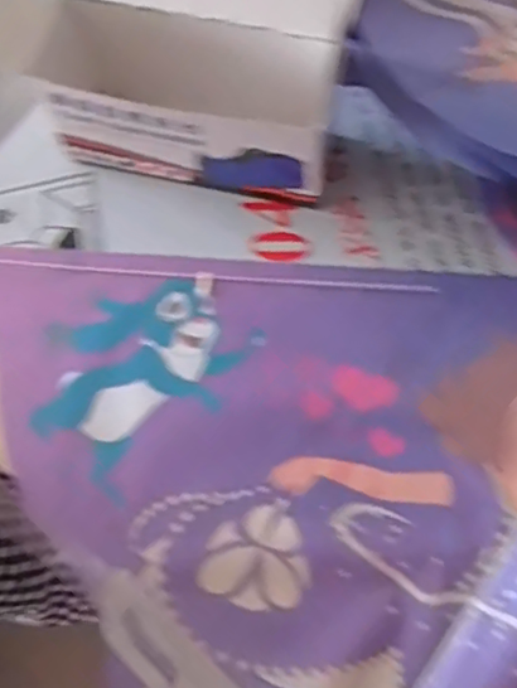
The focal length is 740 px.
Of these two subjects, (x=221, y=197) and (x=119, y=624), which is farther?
(x=221, y=197)

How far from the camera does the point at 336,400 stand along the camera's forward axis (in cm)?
51.3

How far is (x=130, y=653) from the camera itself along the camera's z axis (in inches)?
18.16

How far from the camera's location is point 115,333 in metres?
0.55

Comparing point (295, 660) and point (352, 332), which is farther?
point (352, 332)

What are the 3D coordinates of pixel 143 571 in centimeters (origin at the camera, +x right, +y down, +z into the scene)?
(-7.4, 14.5, 48.2)

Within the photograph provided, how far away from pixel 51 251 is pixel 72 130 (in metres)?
0.09

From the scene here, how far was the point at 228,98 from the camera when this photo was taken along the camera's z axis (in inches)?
21.15

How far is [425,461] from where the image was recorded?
1.626 feet

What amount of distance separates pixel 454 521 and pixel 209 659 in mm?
176

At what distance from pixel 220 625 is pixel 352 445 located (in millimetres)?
142

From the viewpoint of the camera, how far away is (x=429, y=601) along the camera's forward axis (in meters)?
0.47

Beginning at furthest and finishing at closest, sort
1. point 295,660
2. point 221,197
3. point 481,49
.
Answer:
1. point 221,197
2. point 481,49
3. point 295,660

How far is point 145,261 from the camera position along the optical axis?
567 mm

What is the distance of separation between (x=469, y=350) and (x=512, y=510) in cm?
11.0

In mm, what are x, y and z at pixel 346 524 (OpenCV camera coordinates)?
(57, 116, 484)

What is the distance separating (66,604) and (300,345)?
344 millimetres

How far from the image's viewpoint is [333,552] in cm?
47.8

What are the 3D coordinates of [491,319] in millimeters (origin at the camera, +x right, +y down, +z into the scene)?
(166, -18, 523)

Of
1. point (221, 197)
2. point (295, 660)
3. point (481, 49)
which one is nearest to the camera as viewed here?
point (295, 660)

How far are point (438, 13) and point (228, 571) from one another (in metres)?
0.42

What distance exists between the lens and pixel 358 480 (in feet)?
1.63
